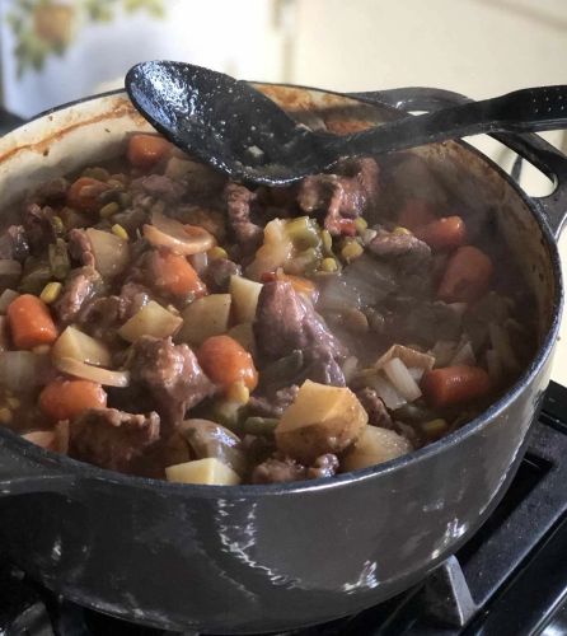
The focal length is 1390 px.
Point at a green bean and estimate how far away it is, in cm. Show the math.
Pixel: (59, 260)
Opposite edges: (57, 239), (61, 279)
Size in the image = √((61 - 57)² + (279 - 239)²) = 40 px
Actual size ≈ 1.9 cm
Distance = focal length · actual size / size in the image = 1390 · 1.9 / 40 = 66.0 cm
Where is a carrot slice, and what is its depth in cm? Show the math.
Pixel: (454, 386)
Opposite edges: (422, 389), (490, 379)
Size in the image = √((490 - 422)² + (389 - 379)²) = 69 px
Actual size ≈ 2.9 cm
Distance = focal length · actual size / size in the image = 1390 · 2.9 / 69 = 58.4 cm
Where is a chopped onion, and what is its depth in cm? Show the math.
Pixel: (93, 373)
Opposite edges: (54, 361), (129, 382)
Size in the image = √((129 - 54)² + (382 - 361)²) = 78 px
Actual size ≈ 3.3 cm
Distance = focal length · actual size / size in the image = 1390 · 3.3 / 78 = 58.8 cm
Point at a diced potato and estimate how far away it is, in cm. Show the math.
Pixel: (321, 421)
Opposite edges: (277, 444), (359, 402)
Size in the image = √((359 - 277)² + (444 - 402)²) = 92 px
Actual size ≈ 3.6 cm
Distance = focal length · actual size / size in the image = 1390 · 3.6 / 92 = 54.4 cm
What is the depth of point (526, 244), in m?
0.641
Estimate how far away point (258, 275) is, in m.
0.648
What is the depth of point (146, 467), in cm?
54.9
